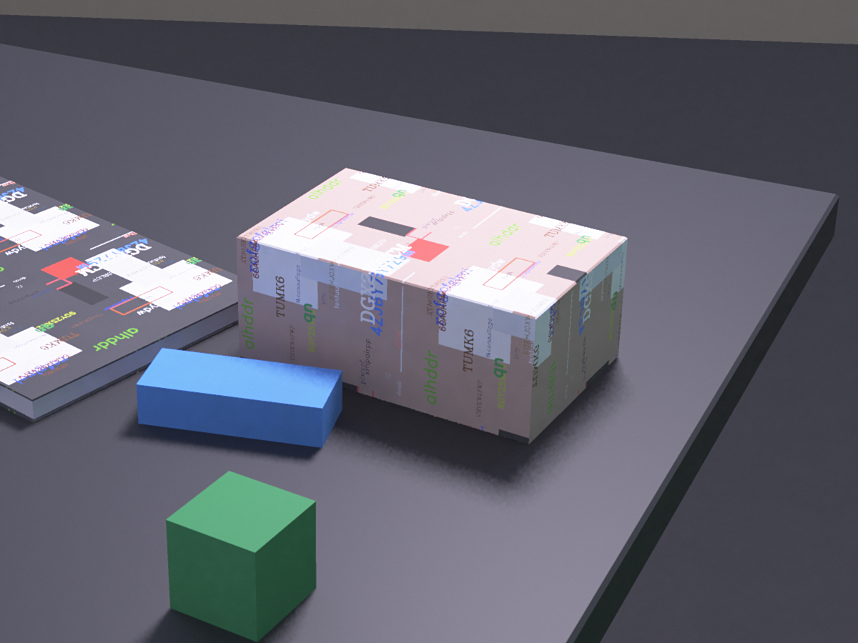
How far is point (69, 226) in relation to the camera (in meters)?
1.04

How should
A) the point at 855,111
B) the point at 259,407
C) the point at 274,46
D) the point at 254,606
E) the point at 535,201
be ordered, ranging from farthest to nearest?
the point at 274,46
the point at 855,111
the point at 535,201
the point at 259,407
the point at 254,606

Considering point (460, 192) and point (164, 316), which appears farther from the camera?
point (460, 192)

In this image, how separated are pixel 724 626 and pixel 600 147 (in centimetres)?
139.3

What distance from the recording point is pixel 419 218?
3.053 feet

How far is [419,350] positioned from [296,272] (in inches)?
2.80

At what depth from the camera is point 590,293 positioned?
893mm

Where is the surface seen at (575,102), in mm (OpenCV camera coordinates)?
(272, -408, 3545)

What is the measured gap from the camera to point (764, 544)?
2265 mm

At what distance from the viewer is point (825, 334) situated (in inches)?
108.10

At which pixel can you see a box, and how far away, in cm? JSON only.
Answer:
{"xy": [433, 301], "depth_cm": 86.5}

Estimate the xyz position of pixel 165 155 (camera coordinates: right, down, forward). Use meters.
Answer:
(-0.161, -0.102, 1.164)

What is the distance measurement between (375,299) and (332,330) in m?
0.03

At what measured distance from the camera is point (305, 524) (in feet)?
2.45

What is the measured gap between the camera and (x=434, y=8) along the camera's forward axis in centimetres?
387.4

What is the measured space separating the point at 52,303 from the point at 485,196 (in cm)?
28.3

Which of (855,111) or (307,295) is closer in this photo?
(307,295)

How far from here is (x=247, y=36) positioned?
3833 millimetres
